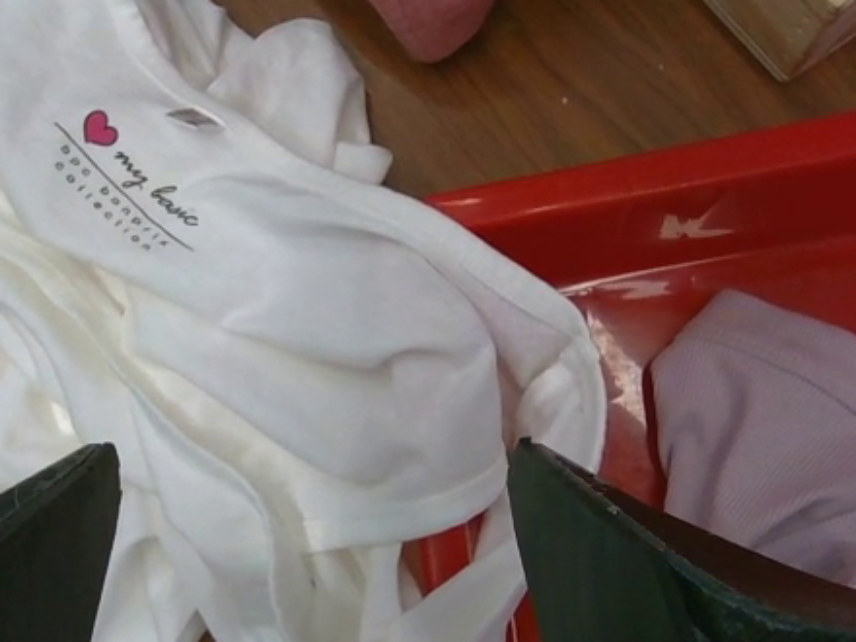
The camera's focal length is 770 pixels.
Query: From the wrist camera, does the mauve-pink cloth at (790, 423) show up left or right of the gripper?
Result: Right.
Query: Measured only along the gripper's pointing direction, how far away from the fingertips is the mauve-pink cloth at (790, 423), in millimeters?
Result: 60 mm.
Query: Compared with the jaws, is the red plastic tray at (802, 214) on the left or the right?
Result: Right.
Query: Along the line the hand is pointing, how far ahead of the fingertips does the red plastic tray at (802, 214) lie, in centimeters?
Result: 11 cm.
